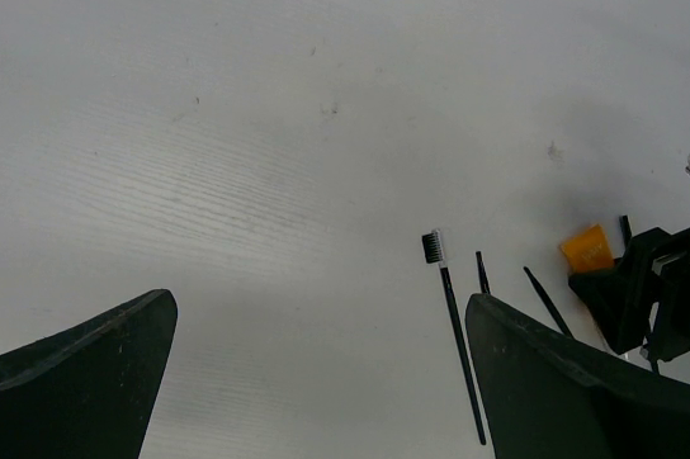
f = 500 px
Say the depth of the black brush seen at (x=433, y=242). 38 centimeters
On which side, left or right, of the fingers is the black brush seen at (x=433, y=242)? right
